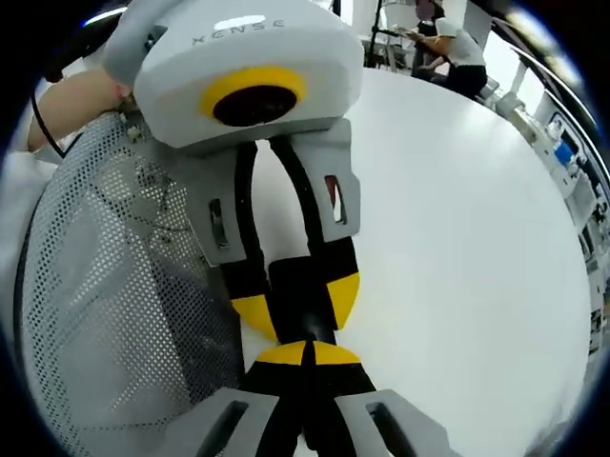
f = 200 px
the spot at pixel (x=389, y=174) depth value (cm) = 21.2
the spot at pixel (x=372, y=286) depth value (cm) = 16.0
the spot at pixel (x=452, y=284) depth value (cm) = 15.8
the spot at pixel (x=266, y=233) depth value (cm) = 17.9
